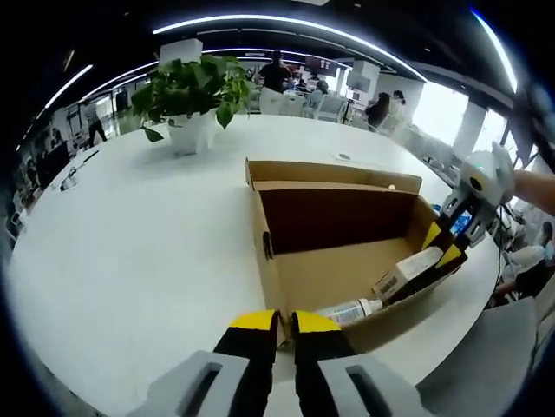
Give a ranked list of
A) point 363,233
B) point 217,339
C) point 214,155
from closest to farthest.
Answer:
point 217,339 < point 363,233 < point 214,155

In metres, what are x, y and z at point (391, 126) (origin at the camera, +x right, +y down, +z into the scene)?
(2.027, -1.929, 2.700)

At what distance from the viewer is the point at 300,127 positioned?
2.489 ft

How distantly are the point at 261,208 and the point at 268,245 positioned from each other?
0.041 metres

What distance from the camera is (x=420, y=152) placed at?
3.296 m

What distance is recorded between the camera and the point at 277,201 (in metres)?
0.214

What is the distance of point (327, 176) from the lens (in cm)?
38.0

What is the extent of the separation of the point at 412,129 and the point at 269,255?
505.9 cm

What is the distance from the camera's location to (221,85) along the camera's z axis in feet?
1.123

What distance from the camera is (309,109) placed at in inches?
93.74

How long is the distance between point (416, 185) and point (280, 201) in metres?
0.271

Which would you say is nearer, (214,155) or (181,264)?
(181,264)

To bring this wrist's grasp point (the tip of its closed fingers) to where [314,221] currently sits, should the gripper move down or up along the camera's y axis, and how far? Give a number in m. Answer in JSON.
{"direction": "up", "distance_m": 0.057}

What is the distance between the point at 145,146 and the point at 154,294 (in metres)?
0.638

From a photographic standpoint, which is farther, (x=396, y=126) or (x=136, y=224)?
(x=396, y=126)

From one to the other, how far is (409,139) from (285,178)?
4897 millimetres

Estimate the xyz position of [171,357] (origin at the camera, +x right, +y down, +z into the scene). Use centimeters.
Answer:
(-12.6, 14.3, 13.2)

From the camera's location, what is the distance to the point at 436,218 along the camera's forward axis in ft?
0.770

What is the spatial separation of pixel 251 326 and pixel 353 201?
21.4 centimetres

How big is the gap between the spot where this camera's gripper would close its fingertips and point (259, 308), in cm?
8.9

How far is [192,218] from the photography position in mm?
280

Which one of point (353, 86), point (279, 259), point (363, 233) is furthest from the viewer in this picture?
point (353, 86)

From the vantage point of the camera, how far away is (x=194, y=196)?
0.320m

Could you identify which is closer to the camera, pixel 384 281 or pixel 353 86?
pixel 384 281

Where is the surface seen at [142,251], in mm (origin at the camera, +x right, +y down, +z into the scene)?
(-222, 38, 218)

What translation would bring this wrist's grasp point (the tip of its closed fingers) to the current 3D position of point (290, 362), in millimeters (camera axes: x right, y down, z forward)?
(7, 93, 31)

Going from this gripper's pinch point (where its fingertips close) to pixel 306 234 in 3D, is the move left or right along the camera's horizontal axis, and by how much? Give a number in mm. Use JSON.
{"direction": "right", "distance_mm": 32}
